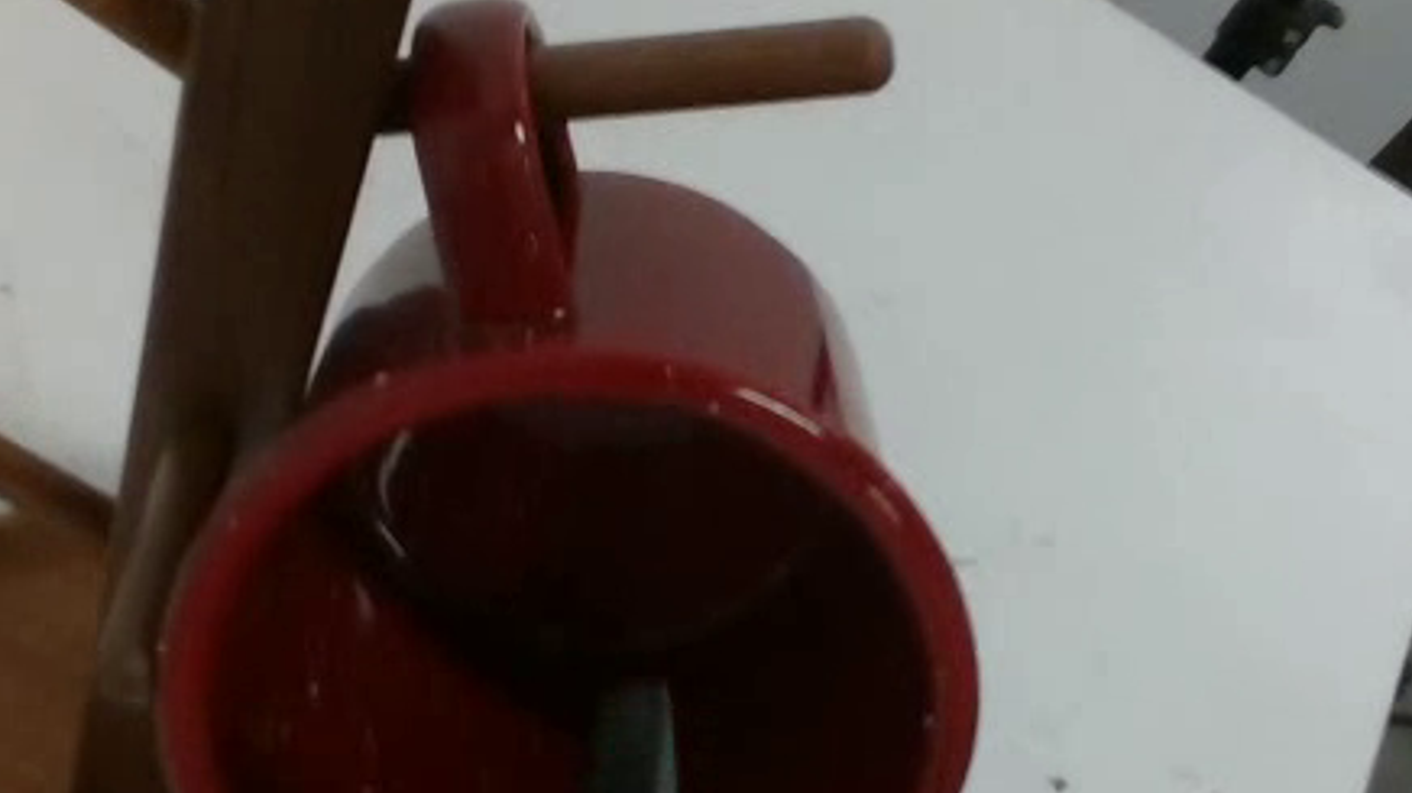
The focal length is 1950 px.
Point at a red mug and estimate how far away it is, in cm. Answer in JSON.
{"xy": [571, 470], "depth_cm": 29.8}
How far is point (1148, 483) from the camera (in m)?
0.600
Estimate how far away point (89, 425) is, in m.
0.487
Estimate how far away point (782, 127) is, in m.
0.618
